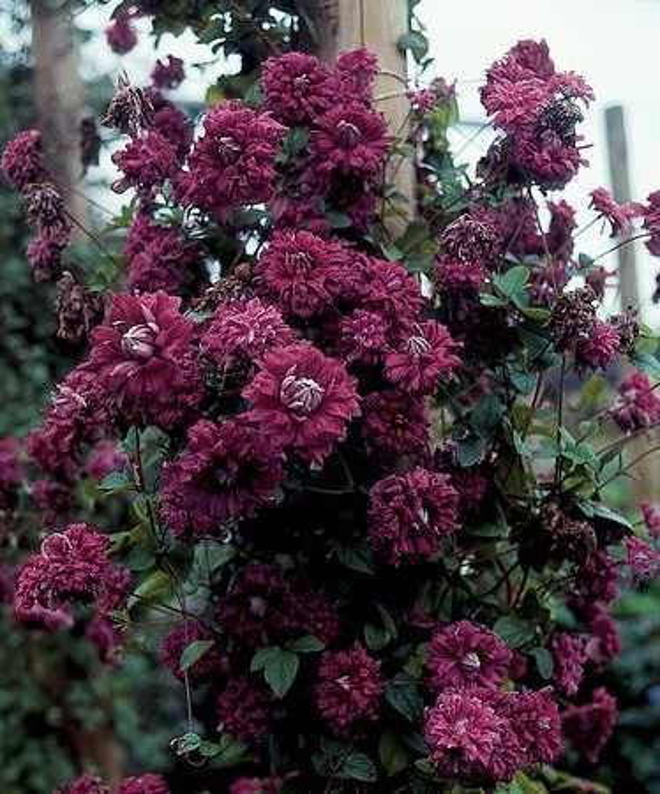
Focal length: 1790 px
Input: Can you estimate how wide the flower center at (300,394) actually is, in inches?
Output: 0.7 in.
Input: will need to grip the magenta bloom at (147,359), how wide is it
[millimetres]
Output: 62 mm.
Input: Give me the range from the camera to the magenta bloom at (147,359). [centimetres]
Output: 81.5 cm.
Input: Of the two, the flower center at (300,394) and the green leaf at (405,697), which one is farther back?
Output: The green leaf.
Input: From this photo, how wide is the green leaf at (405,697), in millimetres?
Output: 17 mm.
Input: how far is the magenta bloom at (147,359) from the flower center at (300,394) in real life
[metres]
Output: 0.077 m.
